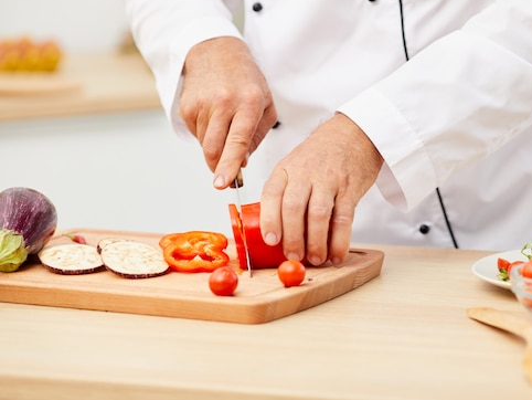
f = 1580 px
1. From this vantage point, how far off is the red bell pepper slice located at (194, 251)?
About 2.07 m.
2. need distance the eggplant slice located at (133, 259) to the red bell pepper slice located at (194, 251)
Somewhere around 0.08 m.
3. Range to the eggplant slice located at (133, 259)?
Close to 2.05 m.
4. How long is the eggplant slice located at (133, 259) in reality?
It's about 0.09 m long.
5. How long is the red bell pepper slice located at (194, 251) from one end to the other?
Around 0.08 m, longest side.
